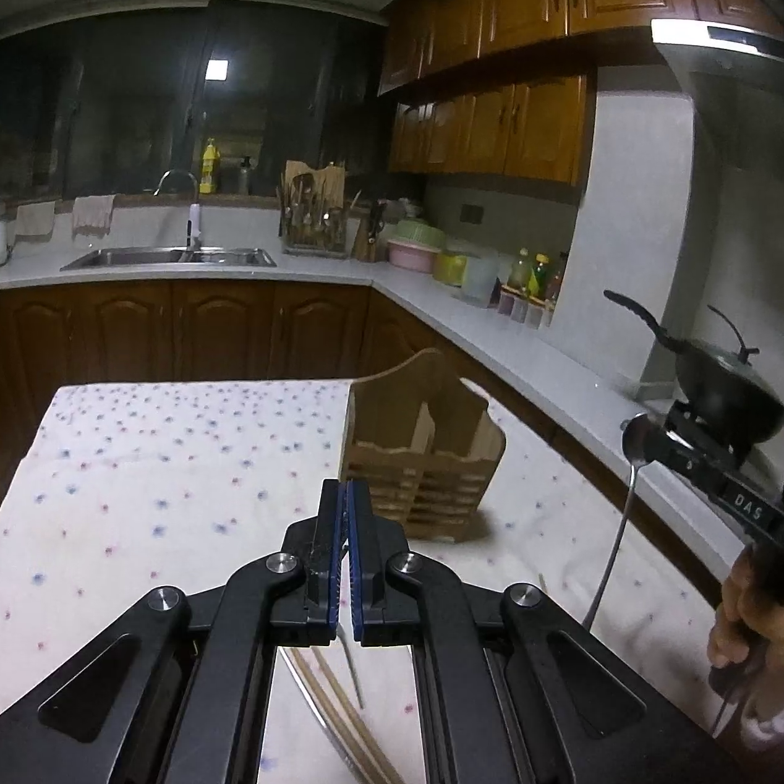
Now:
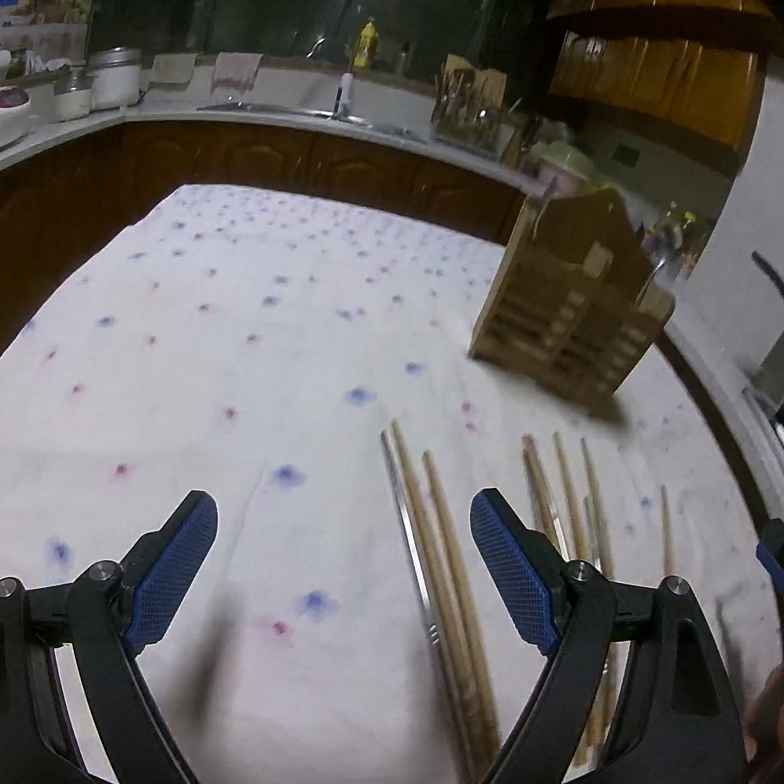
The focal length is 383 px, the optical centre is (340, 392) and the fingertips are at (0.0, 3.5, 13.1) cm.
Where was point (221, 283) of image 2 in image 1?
[114, 519]
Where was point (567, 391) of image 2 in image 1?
[426, 533]
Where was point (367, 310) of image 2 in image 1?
[238, 518]
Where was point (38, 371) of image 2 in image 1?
[3, 629]
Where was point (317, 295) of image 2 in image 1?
[194, 513]
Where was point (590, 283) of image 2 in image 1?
[418, 458]
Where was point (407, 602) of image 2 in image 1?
[325, 747]
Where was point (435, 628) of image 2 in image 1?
[350, 758]
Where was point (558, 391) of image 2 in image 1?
[418, 536]
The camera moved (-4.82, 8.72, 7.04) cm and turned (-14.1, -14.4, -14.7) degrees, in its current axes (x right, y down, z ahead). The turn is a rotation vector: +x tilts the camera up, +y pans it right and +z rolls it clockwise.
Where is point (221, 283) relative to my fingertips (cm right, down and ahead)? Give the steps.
Match in image 1: (114, 519)
Lens distortion: too large to triangulate
Estimated depth ≈ 31.7 cm
Right of the camera ≈ -10.6 cm
Down from the camera ≈ -9.6 cm
From the fingertips = (right, down, depth) - fingertips = (-10.6, -9.6, 31.7) - (0.0, 3.5, 13.1) = (-10.6, -13.1, 18.6) cm
Between the fingers? no
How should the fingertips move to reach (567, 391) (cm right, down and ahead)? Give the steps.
Match in image 1: (426, 533)
Lens distortion: too large to triangulate
Estimated depth ≈ 29.9 cm
Right of the camera ≈ 20.3 cm
Down from the camera ≈ -0.1 cm
From the fingertips = (right, down, depth) - fingertips = (20.3, -0.1, 29.9) - (0.0, 3.5, 13.1) = (20.3, -3.6, 16.8) cm
Between the fingers? no
